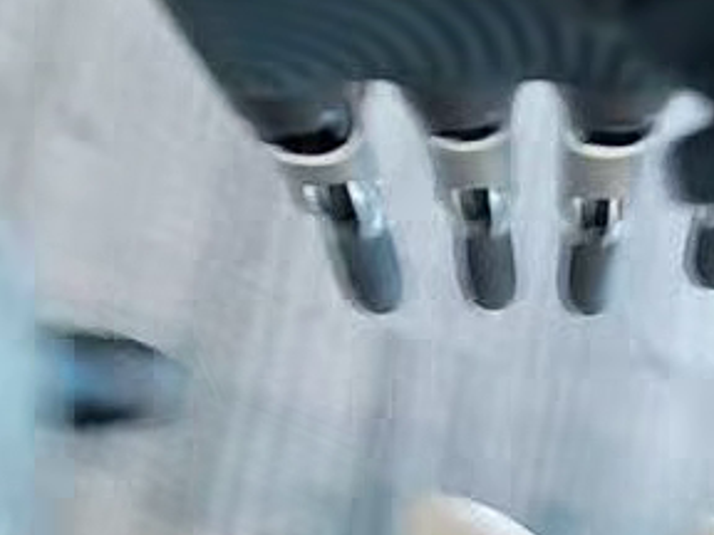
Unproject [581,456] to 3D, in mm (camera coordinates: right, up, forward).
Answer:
(209, -179, 673)

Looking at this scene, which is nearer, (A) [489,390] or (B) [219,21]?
(B) [219,21]

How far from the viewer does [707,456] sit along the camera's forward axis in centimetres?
71.4

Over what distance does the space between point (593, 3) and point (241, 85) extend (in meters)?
0.052

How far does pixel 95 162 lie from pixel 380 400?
270 millimetres

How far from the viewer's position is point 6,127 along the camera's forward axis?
60.1 centimetres

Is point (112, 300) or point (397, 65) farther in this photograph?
point (112, 300)

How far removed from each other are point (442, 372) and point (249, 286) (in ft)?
0.562

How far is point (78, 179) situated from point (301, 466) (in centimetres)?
26.1

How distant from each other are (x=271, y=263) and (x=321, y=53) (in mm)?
535

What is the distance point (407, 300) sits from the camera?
649mm

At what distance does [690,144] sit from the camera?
68mm

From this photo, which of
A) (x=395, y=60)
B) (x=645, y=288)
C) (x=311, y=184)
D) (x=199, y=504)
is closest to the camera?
(x=395, y=60)

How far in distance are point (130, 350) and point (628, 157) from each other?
499 millimetres

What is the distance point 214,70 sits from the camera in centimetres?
10.7

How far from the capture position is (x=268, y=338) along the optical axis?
0.615 meters

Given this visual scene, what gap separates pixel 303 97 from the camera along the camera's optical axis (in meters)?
0.110

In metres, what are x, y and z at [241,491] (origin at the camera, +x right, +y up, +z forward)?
(-0.086, -0.171, 0.587)

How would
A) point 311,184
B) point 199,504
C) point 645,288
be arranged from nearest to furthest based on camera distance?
point 311,184
point 199,504
point 645,288

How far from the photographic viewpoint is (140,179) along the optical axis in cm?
61.6

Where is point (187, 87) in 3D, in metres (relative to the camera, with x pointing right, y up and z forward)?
(-0.121, 0.132, 0.635)

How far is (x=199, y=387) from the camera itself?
0.597 m

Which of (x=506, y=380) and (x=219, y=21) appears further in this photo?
(x=506, y=380)
